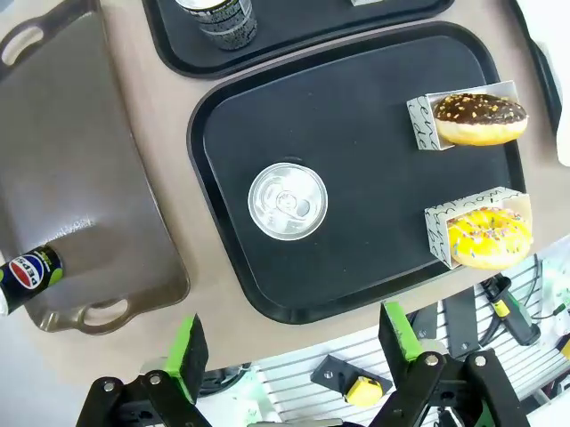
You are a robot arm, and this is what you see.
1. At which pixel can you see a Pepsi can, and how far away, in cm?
x=27, y=271, 28 cm
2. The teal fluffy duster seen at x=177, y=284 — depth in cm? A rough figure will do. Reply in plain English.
I can't tell, because I don't see any teal fluffy duster.
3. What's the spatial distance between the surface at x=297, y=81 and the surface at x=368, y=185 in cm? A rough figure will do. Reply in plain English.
distance from the surface at x=297, y=81 to the surface at x=368, y=185 is roughly 13 cm
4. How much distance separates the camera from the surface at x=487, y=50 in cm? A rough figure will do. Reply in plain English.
Relative to the camera, the surface at x=487, y=50 sits at a depth of 27 cm.
